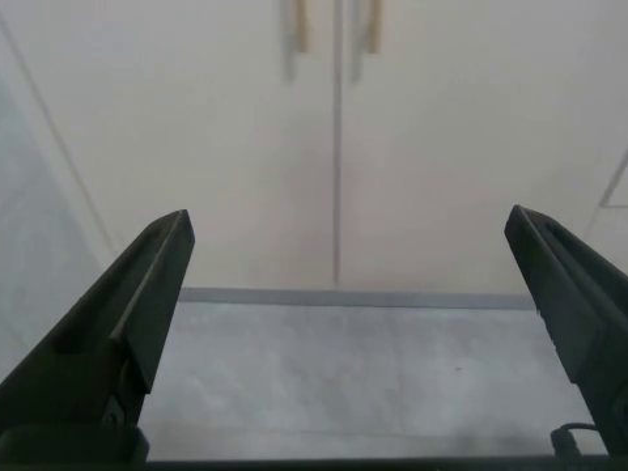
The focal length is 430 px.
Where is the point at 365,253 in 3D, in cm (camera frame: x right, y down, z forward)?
(8.0, 2.7, 64.5)

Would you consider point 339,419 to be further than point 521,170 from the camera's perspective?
Yes

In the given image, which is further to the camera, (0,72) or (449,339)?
(449,339)

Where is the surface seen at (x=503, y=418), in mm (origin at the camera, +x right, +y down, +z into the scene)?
(301, 290, 660)

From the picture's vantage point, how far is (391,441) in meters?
0.649

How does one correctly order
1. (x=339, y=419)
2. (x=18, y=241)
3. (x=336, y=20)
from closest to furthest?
(x=336, y=20) → (x=18, y=241) → (x=339, y=419)

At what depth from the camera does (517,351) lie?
0.729m

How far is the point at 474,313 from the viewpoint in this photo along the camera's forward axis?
78.4 centimetres

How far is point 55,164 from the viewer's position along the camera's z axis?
578 millimetres

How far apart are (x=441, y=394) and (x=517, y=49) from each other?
51.4cm

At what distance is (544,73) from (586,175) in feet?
0.538

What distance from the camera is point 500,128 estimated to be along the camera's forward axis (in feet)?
1.654

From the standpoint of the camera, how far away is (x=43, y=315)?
58.3 cm

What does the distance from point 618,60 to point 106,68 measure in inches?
22.22

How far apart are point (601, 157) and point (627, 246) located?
18.4 cm

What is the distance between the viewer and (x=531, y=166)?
0.536 metres

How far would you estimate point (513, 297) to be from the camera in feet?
2.494

